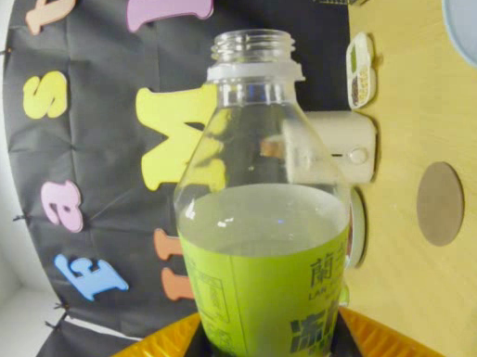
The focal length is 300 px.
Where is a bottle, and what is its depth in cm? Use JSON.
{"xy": [261, 196], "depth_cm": 8.0}
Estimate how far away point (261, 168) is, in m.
0.082
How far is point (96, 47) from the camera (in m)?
0.716
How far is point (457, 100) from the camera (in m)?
0.284
